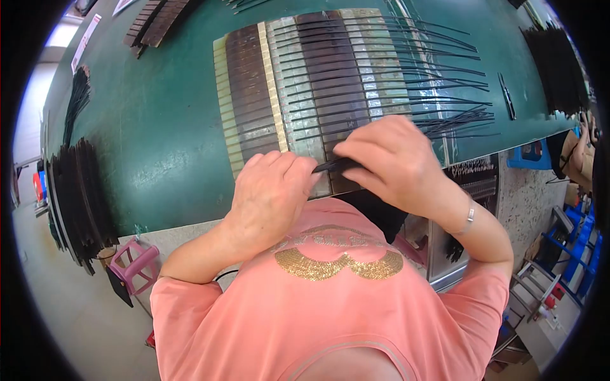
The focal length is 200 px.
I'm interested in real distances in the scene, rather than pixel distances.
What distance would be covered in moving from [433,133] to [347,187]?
0.156 m

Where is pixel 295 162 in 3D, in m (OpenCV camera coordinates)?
(-0.014, -0.022, 0.190)

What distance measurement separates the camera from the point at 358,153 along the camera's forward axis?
0.568 feet

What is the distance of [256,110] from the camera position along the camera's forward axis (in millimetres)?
235

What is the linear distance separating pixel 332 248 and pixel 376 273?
0.061 metres

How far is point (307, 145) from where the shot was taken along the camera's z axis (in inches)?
9.82

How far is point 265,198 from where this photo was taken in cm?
17.7

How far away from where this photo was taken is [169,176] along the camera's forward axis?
0.270 meters

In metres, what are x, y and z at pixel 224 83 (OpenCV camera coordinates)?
(-0.121, -0.144, 0.230)

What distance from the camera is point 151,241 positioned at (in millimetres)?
1117

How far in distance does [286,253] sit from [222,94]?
22.9 centimetres

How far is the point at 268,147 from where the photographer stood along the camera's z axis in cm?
24.7

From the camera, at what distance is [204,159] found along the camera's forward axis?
0.858 ft

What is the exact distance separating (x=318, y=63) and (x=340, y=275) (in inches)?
10.20

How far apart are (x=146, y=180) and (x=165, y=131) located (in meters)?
0.107

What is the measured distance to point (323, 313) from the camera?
159 millimetres

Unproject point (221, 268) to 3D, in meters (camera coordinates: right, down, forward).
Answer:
(-0.114, 0.108, 0.218)

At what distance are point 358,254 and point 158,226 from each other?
0.367 m
